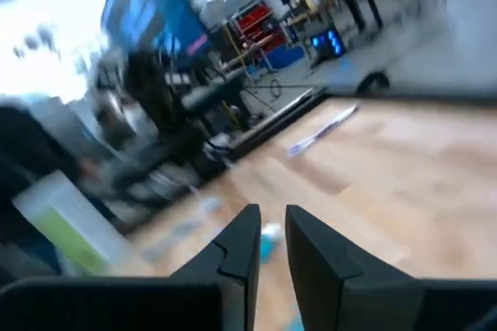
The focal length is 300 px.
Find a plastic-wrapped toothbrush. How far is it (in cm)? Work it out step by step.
Position in the image: (304, 144)
Endpoints: (289, 154), (358, 107)
Span in pixels = √((358 - 289)² + (154 - 107)²) = 83 px
True span ≈ 17.4 cm
Depth = focal length × true span / span in pixels = 300 × 17.4 / 83 = 62.9 cm
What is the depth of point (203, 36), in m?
1.030
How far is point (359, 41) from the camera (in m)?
4.584
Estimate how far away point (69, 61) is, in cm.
397.9
